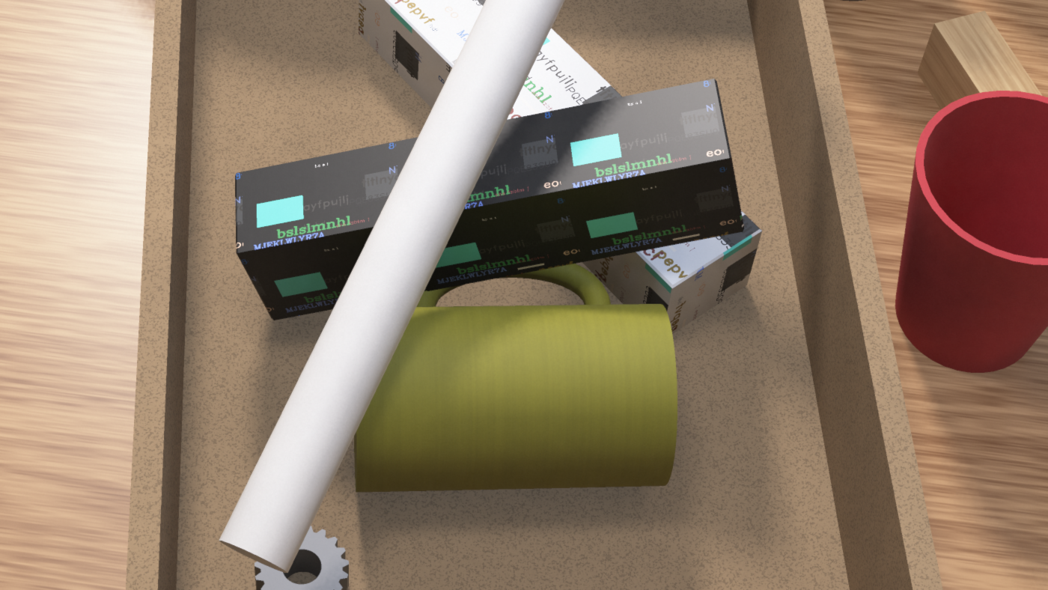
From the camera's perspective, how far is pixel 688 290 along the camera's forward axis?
77.8 cm

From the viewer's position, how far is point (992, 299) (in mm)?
750

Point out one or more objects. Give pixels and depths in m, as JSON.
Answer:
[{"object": "box", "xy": [515, 204], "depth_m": 0.724}, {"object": "mug", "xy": [525, 396], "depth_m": 0.705}]

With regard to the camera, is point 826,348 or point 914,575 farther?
point 826,348

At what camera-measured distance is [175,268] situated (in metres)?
0.735

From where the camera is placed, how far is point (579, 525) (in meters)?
0.747

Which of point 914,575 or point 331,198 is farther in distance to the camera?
point 331,198

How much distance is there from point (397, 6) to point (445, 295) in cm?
12.5

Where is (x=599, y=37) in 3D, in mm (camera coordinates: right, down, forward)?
(33, -111, 886)

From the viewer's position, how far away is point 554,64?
2.708 feet

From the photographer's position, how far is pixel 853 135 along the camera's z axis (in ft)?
2.851

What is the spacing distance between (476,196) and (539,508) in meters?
0.117

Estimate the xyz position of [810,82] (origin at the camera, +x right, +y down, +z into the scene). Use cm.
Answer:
(11.0, -8.2, 79.0)

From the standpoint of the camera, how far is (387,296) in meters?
0.683

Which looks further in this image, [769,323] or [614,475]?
[769,323]

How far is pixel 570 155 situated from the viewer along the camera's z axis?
728mm

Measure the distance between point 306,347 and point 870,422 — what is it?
217mm

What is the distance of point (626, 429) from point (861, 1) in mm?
294
